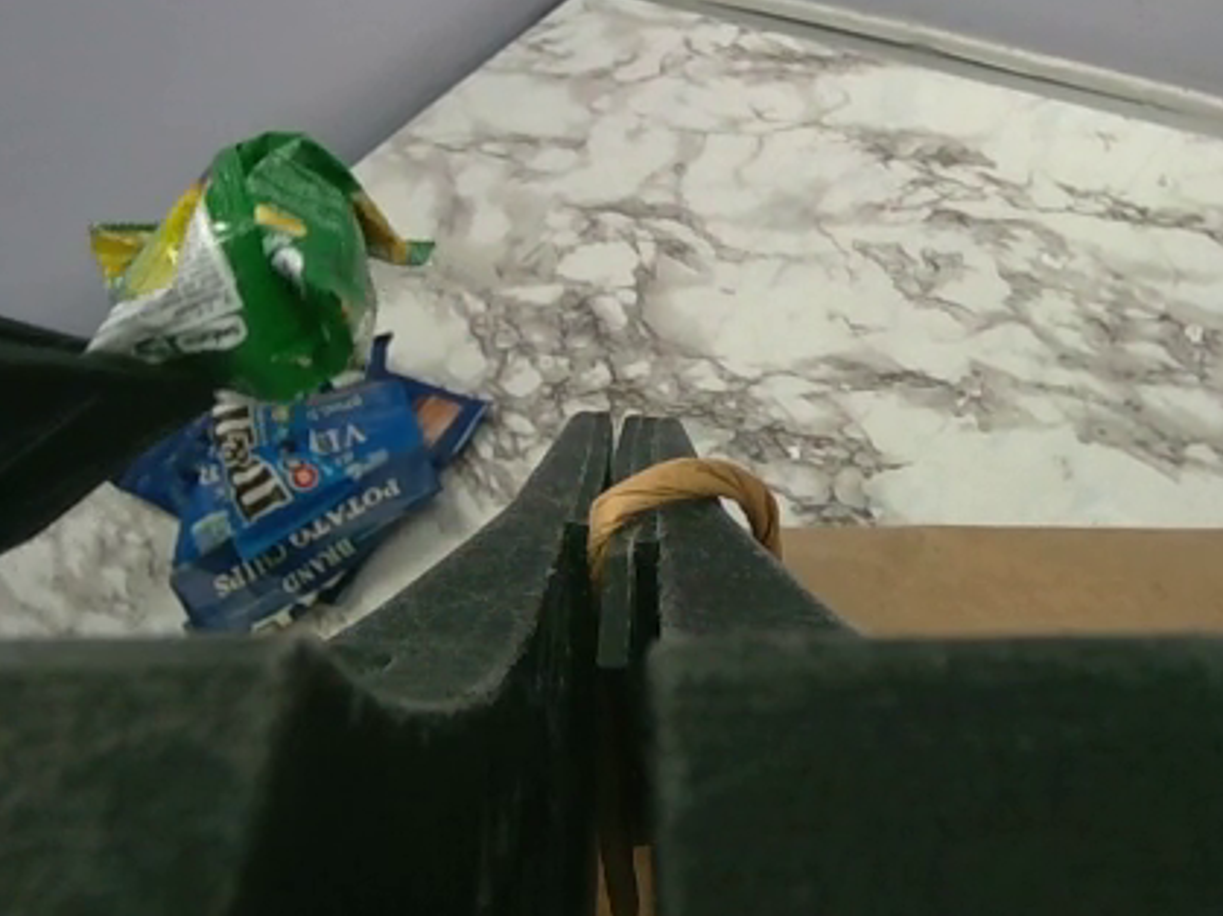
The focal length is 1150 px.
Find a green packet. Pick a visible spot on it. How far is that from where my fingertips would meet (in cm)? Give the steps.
Where the fingertips would meet: pixel (621, 435), depth ~ 14.9 cm
Green packet: pixel (249, 281), depth ~ 34.9 cm
Ahead = object depth - fingertip depth = 34.9 - 14.9 = 20.0 cm
Right of the fingertips ~ -12.2 cm
Down from the fingertips ~ -2.2 cm
Straight-line distance = sqrt(ahead**2 + right**2 + down**2) = sqrt(20.0**2 + (-12.2)**2 + (-2.2)**2) = 23.5 cm
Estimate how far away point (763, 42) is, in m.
0.847
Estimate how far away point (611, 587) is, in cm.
9.0
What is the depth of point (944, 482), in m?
0.537
